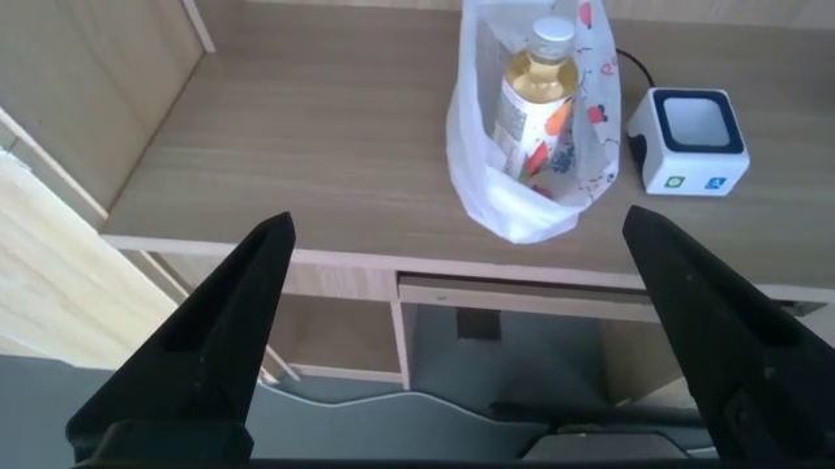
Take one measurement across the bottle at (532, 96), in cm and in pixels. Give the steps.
Physical span ≈ 6.6 cm
Edges: (503, 89), (570, 105)
Apparent span = √((570 - 503)² + (105 - 89)²) = 69 px
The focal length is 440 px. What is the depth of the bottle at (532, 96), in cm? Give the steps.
Distance = focal length · physical span / apparent span = 440 · 6.6 / 69 = 42.1 cm
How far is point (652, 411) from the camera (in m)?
0.993
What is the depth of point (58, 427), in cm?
107.4
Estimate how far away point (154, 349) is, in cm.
8.0
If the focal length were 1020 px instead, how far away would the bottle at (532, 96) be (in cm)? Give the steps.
Distance = focal length · physical span / apparent span = 1020 · 6.6 / 69 = 97.6 cm
